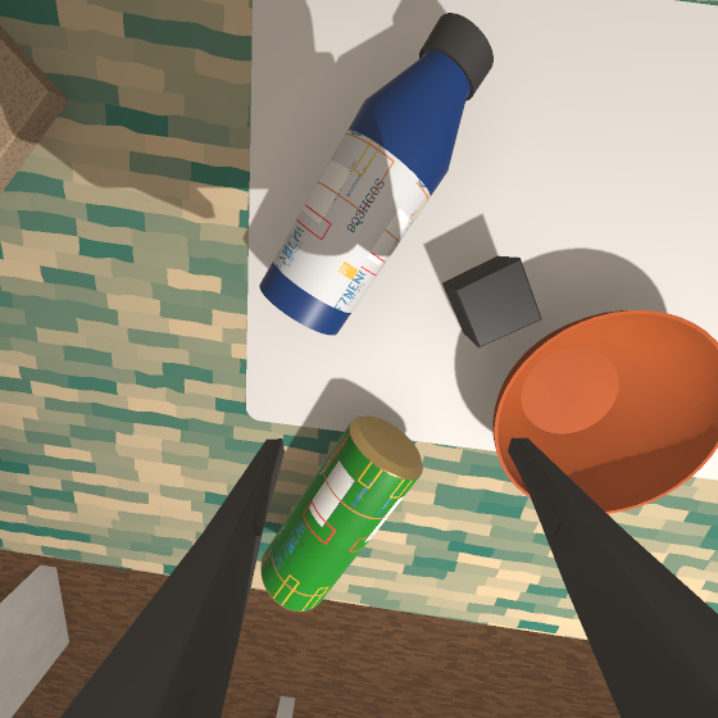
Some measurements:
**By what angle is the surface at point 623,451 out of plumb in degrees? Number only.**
41

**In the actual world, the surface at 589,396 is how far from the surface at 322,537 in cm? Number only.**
19.2

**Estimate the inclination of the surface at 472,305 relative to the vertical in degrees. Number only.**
89

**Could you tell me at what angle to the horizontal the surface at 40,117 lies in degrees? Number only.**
90

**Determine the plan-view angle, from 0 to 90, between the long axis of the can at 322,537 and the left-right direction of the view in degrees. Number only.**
59

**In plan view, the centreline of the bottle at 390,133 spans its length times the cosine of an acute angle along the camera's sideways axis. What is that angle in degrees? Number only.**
56

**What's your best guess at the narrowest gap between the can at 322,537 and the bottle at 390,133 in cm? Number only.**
5.7

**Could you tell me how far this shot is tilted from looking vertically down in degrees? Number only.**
18

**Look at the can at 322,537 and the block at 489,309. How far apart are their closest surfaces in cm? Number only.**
7.7

